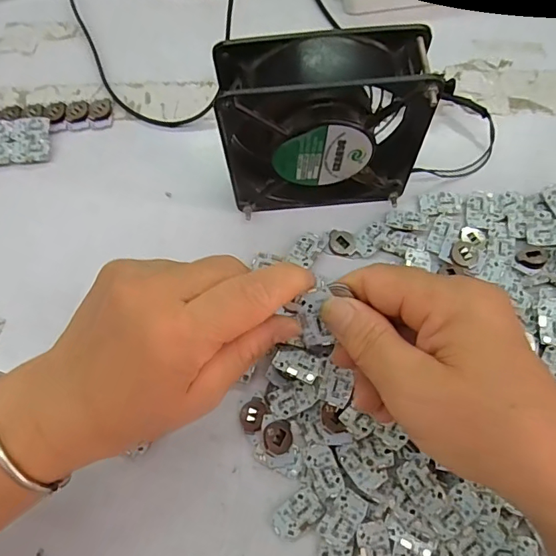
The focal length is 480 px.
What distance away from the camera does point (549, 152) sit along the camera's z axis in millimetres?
359

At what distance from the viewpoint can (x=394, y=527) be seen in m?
0.271

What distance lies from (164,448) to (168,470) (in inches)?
0.51

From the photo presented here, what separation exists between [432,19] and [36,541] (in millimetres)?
480

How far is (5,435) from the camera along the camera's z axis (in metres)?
0.198

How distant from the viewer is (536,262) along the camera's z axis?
0.318m

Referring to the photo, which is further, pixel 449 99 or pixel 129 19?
pixel 129 19

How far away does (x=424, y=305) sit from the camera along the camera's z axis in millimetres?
193

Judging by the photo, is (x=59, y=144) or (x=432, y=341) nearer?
(x=432, y=341)

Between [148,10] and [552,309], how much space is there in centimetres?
40.7

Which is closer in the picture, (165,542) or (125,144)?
(165,542)

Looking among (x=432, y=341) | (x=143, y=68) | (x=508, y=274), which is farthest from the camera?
(x=143, y=68)

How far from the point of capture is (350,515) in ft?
0.884

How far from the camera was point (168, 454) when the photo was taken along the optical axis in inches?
11.65

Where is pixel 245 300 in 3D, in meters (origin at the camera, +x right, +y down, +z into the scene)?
(-0.013, 0.009, 0.194)

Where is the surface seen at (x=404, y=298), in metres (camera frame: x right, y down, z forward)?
(0.052, 0.008, 0.200)

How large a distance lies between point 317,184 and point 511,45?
0.744ft

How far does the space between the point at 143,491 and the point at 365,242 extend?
0.701 feet

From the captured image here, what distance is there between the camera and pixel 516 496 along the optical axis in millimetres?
173

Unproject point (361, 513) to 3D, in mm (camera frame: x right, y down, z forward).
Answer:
(47, 132, 270)

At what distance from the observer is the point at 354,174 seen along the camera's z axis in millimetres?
319

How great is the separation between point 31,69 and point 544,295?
44.2cm

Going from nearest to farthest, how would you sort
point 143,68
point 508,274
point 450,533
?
point 450,533 → point 508,274 → point 143,68
